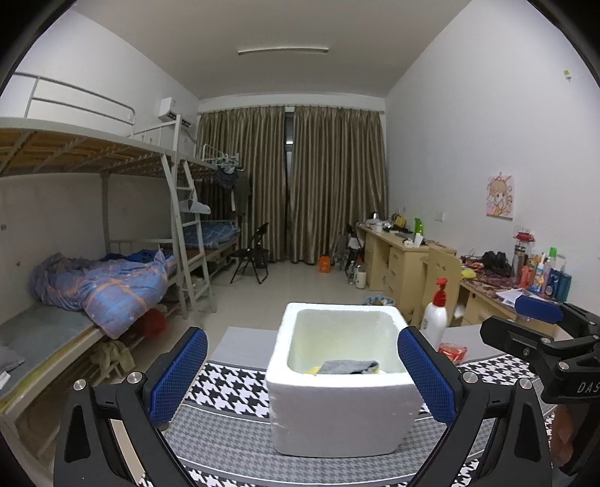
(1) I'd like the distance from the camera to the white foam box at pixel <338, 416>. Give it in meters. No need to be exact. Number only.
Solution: 0.20
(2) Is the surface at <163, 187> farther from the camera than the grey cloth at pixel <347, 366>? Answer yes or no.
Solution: Yes
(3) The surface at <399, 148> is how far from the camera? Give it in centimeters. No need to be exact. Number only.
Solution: 298
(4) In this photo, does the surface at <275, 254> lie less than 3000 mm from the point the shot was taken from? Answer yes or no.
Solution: No
